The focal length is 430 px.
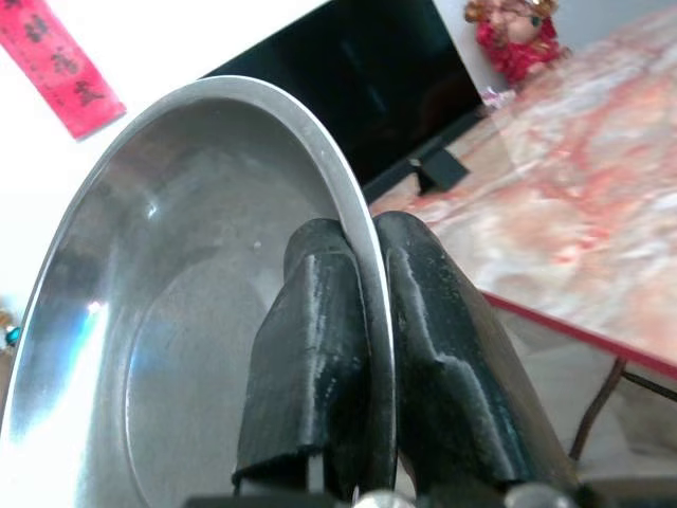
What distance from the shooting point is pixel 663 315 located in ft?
0.947

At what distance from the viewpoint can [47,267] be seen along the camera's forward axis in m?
0.189

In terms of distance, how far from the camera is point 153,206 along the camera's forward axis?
18.0 centimetres

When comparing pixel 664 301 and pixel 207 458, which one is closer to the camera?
pixel 207 458

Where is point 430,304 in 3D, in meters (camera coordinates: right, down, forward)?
(0.013, 0.008, 0.062)

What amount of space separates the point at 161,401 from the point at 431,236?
13.3 centimetres

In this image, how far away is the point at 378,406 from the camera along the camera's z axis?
2.54 inches

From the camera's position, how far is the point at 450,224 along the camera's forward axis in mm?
662

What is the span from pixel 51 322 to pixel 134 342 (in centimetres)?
4.1

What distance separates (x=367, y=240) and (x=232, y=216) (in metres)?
0.089

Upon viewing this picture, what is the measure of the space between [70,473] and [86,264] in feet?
0.279

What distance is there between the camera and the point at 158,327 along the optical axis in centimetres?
17.7

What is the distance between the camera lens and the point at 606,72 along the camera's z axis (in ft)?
3.061

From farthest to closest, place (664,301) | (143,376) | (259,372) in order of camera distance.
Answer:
(664,301) > (143,376) > (259,372)

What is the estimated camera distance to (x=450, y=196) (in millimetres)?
807

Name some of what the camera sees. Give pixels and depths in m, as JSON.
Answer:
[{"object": "plate", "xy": [158, 316], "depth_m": 0.178}]

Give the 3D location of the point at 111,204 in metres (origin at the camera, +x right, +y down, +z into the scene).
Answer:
(-0.097, -0.018, 0.182)

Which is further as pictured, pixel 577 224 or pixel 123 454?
pixel 577 224
